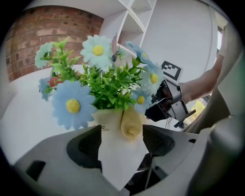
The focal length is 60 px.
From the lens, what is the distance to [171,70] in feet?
0.36

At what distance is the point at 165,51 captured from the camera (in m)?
0.51

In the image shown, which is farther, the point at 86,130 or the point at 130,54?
the point at 130,54

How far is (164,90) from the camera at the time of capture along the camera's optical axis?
11.9 cm

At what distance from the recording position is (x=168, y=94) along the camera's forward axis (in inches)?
4.46

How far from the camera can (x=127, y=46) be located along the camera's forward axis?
0.47 m

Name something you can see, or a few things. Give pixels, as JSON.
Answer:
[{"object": "flower pot", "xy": [113, 157]}]

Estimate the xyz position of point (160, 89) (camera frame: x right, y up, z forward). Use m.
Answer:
(0.089, 0.020, 0.122)

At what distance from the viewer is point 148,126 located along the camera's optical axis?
3.02 inches

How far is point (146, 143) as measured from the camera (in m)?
0.07

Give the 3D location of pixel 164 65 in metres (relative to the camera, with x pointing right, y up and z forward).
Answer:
(0.109, 0.085, 0.121)

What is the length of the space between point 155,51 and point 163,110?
0.84 metres

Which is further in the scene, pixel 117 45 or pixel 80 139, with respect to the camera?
pixel 117 45

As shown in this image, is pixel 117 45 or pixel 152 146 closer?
pixel 152 146

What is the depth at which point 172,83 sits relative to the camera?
0.10 metres

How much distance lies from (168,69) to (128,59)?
510 millimetres

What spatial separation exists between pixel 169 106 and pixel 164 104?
0.74 inches
